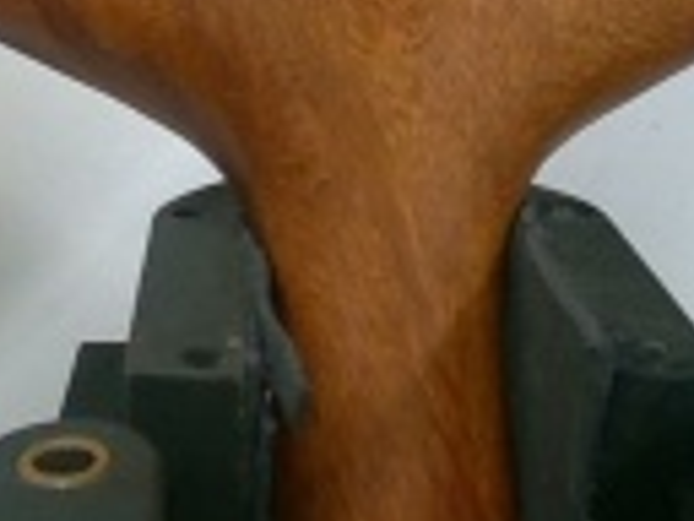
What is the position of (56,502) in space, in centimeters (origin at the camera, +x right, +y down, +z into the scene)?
(-1.6, 1.4, 6.5)

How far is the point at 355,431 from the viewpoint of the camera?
8.4cm

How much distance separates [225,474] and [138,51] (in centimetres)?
3.1

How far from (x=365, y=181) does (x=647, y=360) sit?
0.076ft

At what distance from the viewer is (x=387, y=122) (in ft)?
0.272

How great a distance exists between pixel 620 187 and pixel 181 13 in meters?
0.160

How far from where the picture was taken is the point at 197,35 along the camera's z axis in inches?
3.22

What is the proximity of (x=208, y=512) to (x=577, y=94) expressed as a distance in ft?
0.130

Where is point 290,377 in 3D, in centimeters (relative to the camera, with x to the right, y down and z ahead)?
(-0.4, 0.8, 8.4)

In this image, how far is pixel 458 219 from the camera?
8.5 cm

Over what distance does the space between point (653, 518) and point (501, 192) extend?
0.082 feet

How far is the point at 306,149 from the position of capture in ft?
0.272

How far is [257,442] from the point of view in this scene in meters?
0.076

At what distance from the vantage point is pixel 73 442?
0.070 m

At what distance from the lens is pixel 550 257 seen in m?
0.084

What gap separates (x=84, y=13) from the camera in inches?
3.24

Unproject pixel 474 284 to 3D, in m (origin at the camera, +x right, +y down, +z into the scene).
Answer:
(0.009, 0.002, 0.086)
